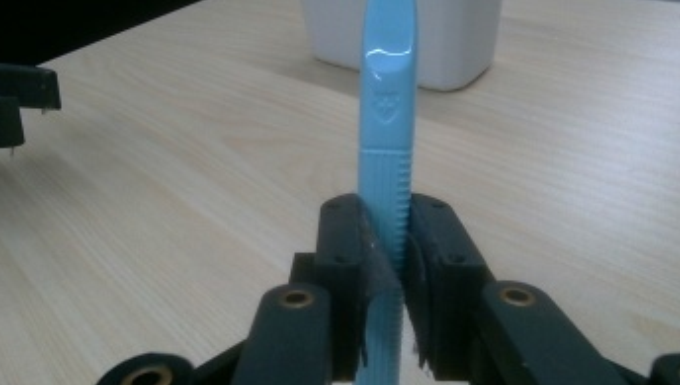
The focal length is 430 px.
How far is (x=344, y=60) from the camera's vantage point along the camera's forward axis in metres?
0.34

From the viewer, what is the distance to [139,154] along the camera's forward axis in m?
0.28

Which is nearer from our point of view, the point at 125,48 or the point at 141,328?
the point at 141,328

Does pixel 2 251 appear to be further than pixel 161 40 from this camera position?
No

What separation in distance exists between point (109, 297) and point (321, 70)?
228 millimetres

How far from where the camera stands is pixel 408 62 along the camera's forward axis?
76 millimetres

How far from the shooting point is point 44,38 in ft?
1.65

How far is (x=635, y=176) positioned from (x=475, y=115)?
0.10 metres

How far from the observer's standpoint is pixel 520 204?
8.29 inches

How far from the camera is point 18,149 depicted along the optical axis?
1.015 feet

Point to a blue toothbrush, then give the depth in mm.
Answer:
(384, 113), 78 mm

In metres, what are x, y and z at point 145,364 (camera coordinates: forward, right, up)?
(0.058, -0.027, -0.023)

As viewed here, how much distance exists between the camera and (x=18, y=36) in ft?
1.60

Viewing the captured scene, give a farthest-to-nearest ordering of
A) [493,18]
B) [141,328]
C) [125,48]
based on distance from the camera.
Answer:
1. [125,48]
2. [493,18]
3. [141,328]

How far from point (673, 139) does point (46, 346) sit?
327mm

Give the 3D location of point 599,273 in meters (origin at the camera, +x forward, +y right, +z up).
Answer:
(0.176, 0.108, -0.034)

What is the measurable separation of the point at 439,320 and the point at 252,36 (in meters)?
0.40

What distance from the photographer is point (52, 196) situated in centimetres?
26.2
